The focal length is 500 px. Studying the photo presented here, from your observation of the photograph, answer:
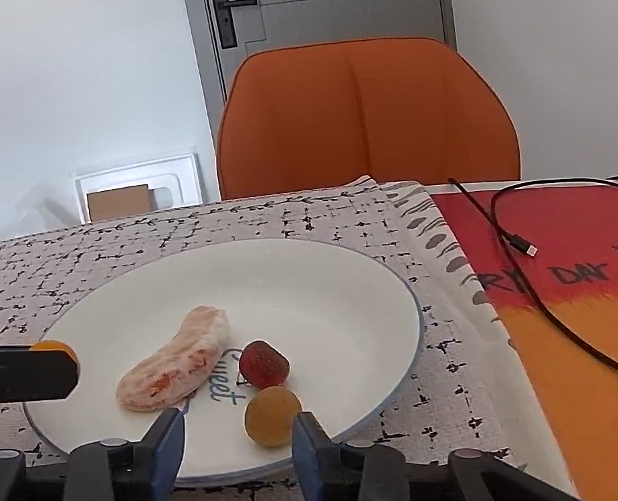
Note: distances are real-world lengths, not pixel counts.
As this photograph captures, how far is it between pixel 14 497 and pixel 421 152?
2.571 feet

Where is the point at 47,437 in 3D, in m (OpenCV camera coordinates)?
(-0.105, 0.075, 0.172)

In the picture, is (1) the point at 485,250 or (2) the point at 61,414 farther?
(1) the point at 485,250

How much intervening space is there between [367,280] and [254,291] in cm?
7.5

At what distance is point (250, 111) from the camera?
2.357 ft

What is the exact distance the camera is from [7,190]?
169.1cm

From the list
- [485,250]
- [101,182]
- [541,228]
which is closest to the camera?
[485,250]

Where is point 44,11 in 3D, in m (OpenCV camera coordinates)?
(-0.893, -0.885, 1.447)

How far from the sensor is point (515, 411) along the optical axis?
20.8 centimetres

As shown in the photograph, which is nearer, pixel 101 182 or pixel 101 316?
pixel 101 316

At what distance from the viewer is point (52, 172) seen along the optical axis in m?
1.685

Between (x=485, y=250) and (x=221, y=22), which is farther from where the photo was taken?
(x=221, y=22)

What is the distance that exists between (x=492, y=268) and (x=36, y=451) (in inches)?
12.68

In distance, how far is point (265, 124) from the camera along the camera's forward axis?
72.5 centimetres

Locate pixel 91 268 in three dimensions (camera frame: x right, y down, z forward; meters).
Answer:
(-0.192, 0.013, 0.415)

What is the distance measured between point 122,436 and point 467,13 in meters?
1.597

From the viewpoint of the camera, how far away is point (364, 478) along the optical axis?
8.1 cm

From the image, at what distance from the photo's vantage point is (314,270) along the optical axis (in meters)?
0.306

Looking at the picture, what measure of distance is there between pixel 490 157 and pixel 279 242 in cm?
52.2

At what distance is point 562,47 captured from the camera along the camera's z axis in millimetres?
944

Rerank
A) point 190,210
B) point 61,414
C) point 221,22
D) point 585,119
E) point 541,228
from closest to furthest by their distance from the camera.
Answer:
point 61,414 < point 541,228 < point 190,210 < point 585,119 < point 221,22

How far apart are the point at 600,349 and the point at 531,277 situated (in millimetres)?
90

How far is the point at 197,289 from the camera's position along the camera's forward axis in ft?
1.040
